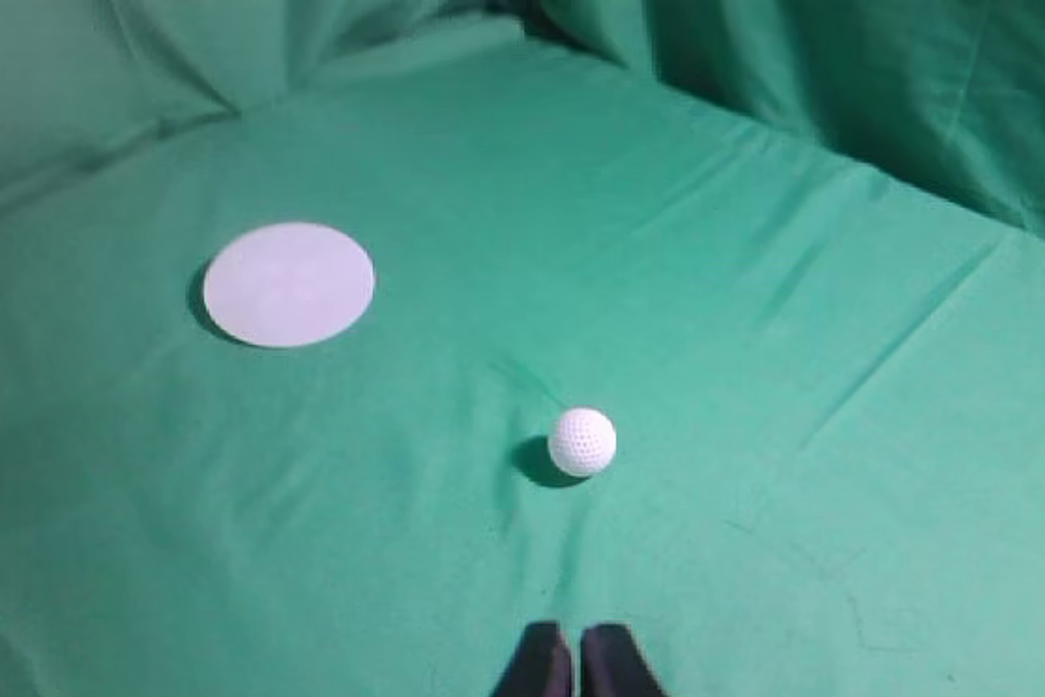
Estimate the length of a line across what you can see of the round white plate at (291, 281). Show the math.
True size ≈ 12.2 cm
Opposite edges: (205, 285), (373, 285)
Size in pixels = 373 - 205 = 168 px
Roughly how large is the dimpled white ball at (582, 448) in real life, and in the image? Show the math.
True size ≈ 4.0 cm
Opposite edges: (582, 407), (582, 476)
Size in pixels = 476 - 407 = 69 px
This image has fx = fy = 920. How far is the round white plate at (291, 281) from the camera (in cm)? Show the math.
Depth = focal length * true size / size in pixels = 920 * 12.2 / 168 = 66.8 cm
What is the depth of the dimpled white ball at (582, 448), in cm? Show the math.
Depth = focal length * true size / size in pixels = 920 * 4.0 / 69 = 53.3 cm
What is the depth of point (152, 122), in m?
0.812
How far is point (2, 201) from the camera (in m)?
0.756
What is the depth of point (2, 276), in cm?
70.8
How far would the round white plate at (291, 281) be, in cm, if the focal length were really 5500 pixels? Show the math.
Depth = focal length * true size / size in pixels = 5500 * 12.2 / 168 = 399.4 cm
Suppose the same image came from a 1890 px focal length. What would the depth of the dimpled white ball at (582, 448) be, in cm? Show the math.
Depth = focal length * true size / size in pixels = 1890 * 4.0 / 69 = 109.6 cm
